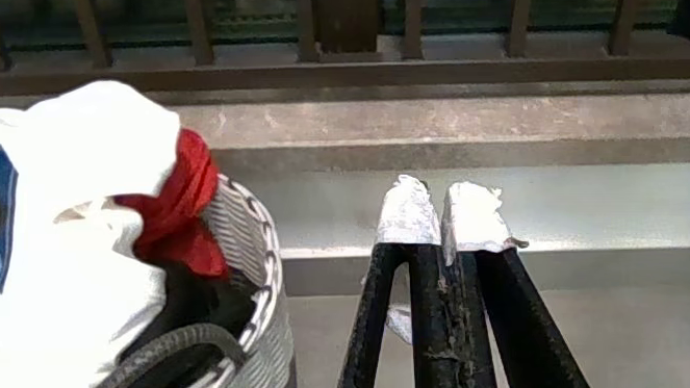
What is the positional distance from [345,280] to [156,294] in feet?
1.54

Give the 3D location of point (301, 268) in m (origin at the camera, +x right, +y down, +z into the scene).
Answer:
(-0.059, 0.104, 0.949)

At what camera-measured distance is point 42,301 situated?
0.49 m

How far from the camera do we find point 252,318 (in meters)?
0.55

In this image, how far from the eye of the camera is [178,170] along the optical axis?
1.919ft

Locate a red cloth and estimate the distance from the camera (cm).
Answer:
[181, 211], 60.6 cm

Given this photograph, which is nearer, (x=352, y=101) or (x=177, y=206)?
(x=177, y=206)

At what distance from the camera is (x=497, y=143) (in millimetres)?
790

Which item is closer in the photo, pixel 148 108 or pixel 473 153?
pixel 148 108

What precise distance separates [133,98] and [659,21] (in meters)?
0.61

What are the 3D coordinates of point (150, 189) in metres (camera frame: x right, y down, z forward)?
(-0.152, -0.003, 0.546)

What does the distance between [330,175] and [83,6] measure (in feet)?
1.14

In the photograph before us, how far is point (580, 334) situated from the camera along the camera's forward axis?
0.88 meters

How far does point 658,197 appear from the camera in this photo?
87.5 cm

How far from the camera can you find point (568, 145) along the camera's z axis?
78.9 centimetres

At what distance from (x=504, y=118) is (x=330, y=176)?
0.740 feet

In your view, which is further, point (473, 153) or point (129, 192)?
point (473, 153)

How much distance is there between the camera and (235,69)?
846 millimetres
